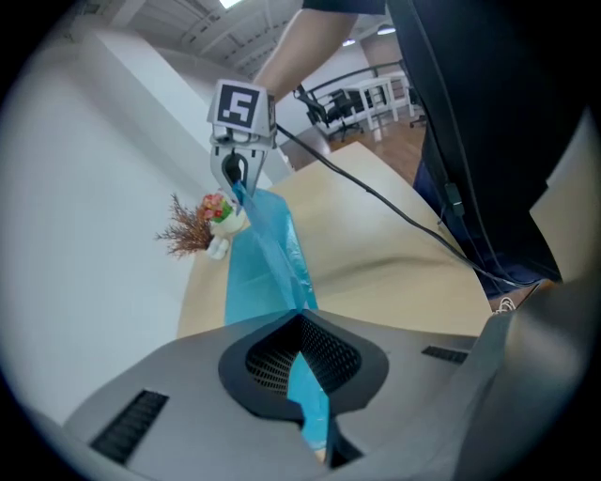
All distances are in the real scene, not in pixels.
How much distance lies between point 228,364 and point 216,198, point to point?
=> 0.548 metres
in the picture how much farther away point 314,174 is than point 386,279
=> 0.259 metres
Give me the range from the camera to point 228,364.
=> 0.041 metres
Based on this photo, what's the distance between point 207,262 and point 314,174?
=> 0.652 metres
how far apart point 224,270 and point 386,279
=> 0.538 metres
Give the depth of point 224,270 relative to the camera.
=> 0.515 metres
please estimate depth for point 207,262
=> 0.643 metres
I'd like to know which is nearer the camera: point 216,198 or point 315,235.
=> Point 315,235
